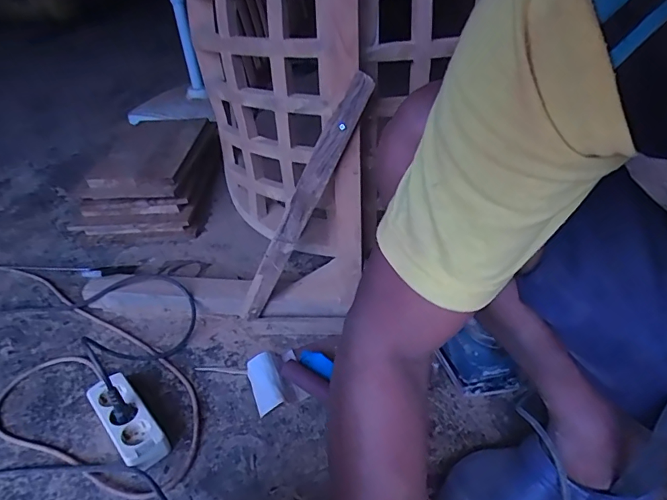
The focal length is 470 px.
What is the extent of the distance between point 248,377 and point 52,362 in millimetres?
334

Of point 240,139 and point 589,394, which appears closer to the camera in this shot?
point 589,394

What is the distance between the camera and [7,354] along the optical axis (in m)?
0.784

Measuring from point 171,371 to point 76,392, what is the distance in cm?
14.5

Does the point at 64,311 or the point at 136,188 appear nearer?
the point at 64,311

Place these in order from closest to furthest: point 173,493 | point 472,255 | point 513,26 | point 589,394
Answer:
point 513,26
point 472,255
point 589,394
point 173,493

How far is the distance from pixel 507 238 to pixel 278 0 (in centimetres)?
48.1

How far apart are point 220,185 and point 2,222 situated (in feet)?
1.783

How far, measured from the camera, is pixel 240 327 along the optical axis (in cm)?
79.8

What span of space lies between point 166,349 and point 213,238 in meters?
0.306

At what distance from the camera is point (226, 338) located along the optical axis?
79.3 cm

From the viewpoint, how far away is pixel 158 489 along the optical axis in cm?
58.1

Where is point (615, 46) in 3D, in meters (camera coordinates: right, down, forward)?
(0.117, -0.085, 0.194)

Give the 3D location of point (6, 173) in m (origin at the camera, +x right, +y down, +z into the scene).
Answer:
(-0.924, -0.216, 1.318)

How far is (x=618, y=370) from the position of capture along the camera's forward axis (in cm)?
39.6

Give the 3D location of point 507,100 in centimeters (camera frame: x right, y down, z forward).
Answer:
(8.5, -7.2, 22.6)

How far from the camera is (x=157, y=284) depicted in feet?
2.757

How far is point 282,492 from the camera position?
58.5 cm

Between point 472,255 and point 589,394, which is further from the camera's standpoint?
point 589,394

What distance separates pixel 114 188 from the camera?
3.333 feet

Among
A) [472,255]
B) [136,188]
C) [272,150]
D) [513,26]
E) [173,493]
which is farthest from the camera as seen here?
[136,188]

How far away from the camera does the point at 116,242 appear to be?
3.366 ft

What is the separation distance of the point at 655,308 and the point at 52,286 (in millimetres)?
982
